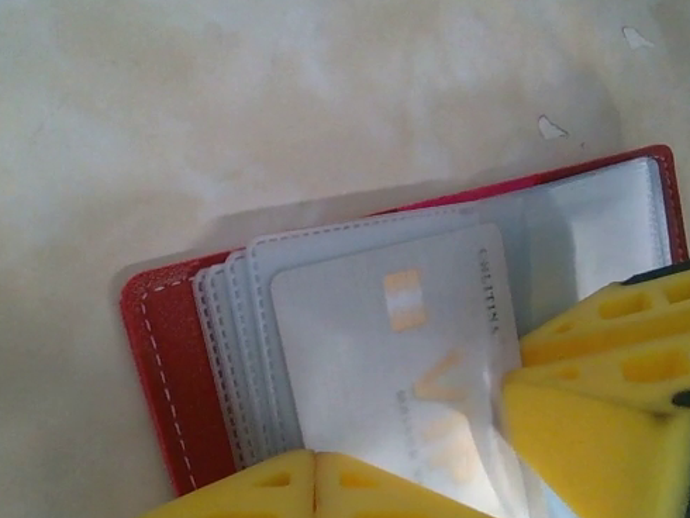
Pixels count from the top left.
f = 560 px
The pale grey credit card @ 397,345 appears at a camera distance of 4.1 in.
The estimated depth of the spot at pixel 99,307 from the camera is 3.3 in.
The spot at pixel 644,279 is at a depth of 5.1 in.
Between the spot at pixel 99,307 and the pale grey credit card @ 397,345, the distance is 2.1 in.
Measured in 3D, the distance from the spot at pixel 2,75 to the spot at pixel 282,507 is 2.9 in.
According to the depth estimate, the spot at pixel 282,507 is 2.8 in from the camera.
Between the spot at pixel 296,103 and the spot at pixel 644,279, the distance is 3.4 in.
